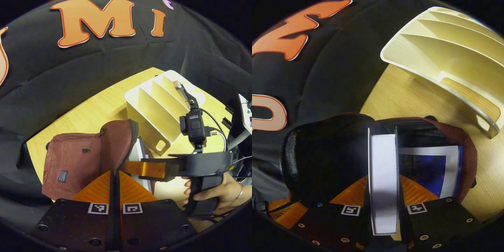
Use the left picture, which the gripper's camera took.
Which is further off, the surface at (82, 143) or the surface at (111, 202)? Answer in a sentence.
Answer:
The surface at (82, 143) is further.
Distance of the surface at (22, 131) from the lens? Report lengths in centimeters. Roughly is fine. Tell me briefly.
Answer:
37 centimeters from the camera.
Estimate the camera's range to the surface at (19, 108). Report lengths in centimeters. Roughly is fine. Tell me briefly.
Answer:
Approximately 29 centimeters.
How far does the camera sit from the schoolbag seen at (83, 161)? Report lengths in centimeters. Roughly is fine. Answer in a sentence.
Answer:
Its depth is about 34 centimeters.
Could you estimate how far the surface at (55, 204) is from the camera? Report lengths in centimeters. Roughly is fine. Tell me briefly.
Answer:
Estimated at 5 centimeters.
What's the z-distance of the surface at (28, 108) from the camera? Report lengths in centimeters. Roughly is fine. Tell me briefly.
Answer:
33 centimeters, roughly.
